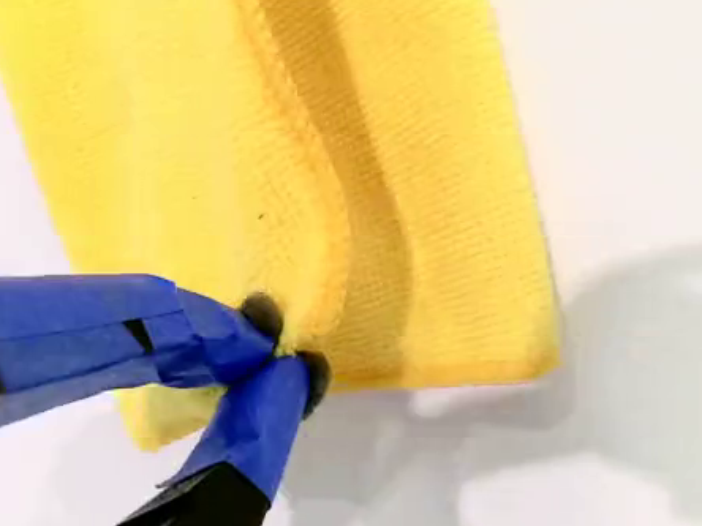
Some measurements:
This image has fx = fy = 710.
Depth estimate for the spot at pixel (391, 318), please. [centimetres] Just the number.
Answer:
15.1
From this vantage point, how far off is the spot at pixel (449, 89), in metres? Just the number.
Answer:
0.144
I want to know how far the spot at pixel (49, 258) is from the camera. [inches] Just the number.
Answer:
8.1
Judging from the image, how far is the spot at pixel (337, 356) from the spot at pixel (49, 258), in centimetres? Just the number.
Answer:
10.0
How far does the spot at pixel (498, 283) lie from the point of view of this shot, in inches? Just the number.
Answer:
5.6
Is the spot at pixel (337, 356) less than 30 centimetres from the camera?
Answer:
yes
